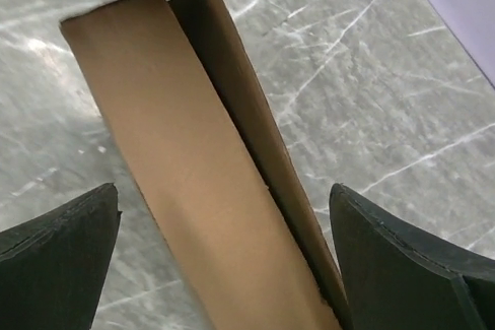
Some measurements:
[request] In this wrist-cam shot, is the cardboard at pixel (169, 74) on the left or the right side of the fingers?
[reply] The answer is left.
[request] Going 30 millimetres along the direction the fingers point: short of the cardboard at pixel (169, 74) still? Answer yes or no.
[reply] Yes.
